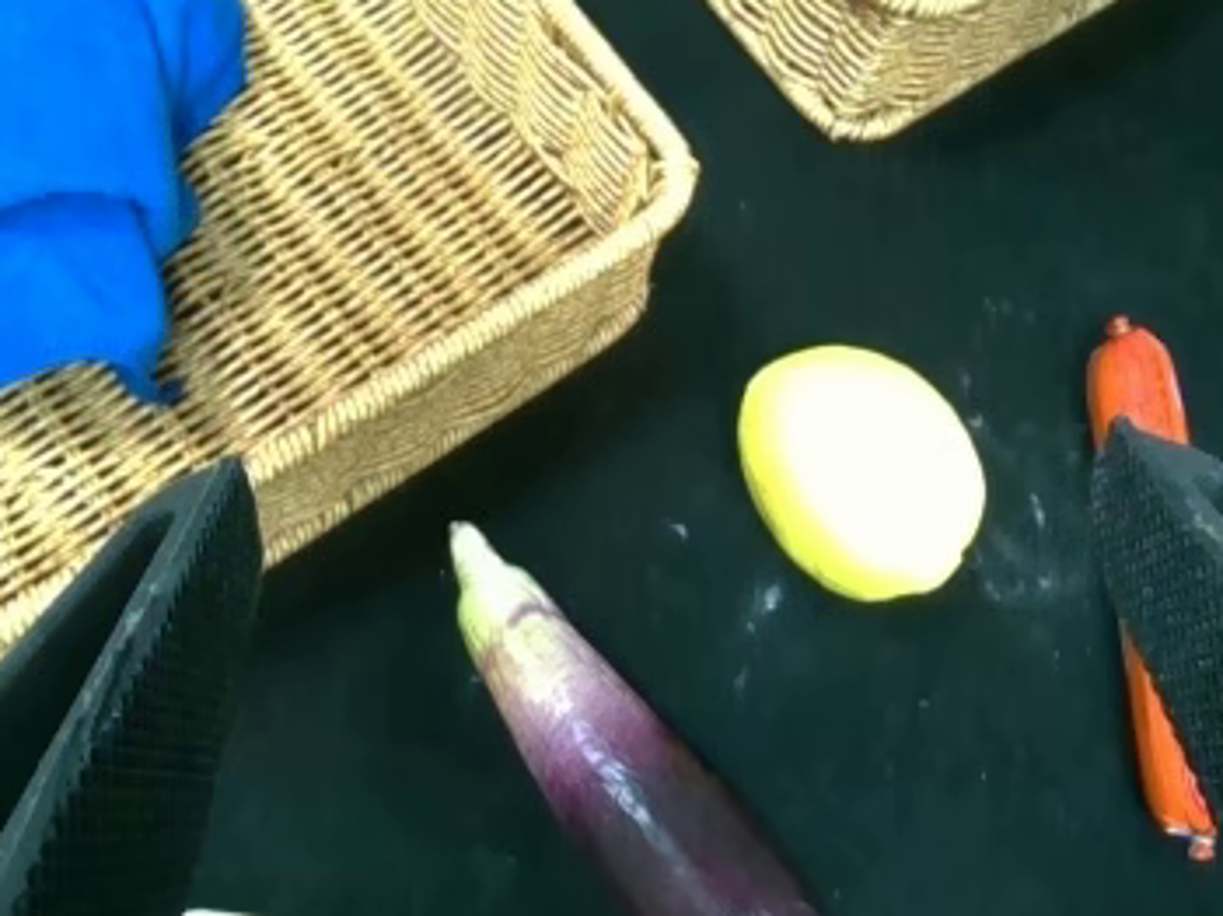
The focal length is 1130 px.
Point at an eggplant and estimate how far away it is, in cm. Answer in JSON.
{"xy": [648, 812], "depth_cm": 29.5}
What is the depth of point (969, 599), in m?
0.367
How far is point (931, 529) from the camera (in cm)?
32.1
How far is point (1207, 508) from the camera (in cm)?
10.4
